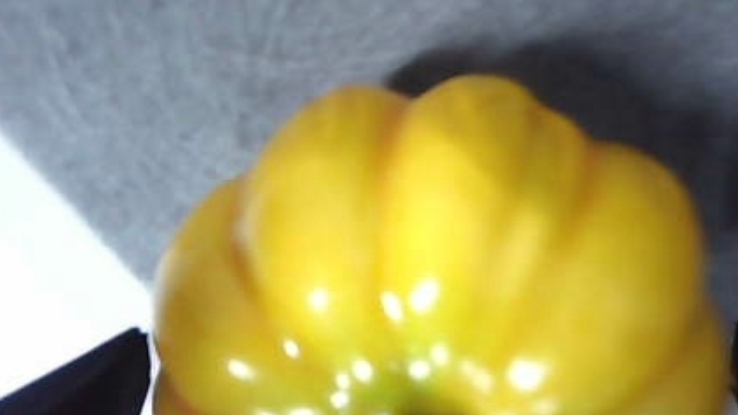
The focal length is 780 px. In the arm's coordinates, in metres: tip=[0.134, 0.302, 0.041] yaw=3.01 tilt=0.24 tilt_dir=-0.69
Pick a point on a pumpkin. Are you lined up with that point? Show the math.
Pumpkin: at (433, 321)
Spot straight below the gripper: (446, 351)
Error right in the picture ≈ 0.004 m
Error up in the picture ≈ 0.021 m
Picture right, in the arm's axes = (cos(yaw), sin(yaw)) = (cos(3.01), sin(3.01)) = (-0.991, 0.131)
Picture up, in the arm's axes = (-sin(yaw), cos(yaw)) = (-0.131, -0.991)
Move = error right × picture right + error up × picture up = 0.004 × (-0.991, 0.131) + 0.021 × (-0.131, -0.991) = (-0.007, -0.020) m
Target = tip + move = (0.134, 0.302) + (-0.007, -0.020) = (0.127, 0.282) m
Length of the move = √((-0.007)² + (-0.020)²) = 0.021 m
Lined up (within 0.02 m)? 0.021 ≥ 0.02, so no
